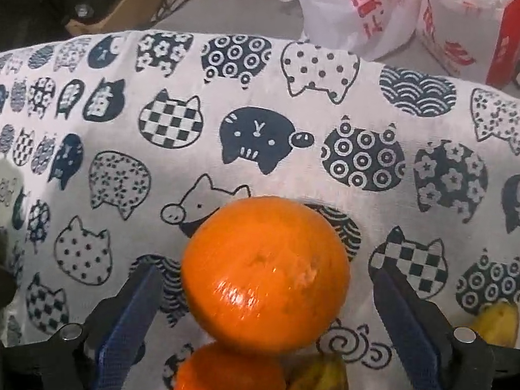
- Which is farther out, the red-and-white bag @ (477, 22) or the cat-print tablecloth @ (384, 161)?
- The red-and-white bag.
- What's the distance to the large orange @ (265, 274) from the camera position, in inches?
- 4 inches.
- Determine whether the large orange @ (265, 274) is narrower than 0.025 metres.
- Nope.
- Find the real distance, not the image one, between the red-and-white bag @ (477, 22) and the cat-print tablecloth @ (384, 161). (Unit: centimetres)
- 36 centimetres.
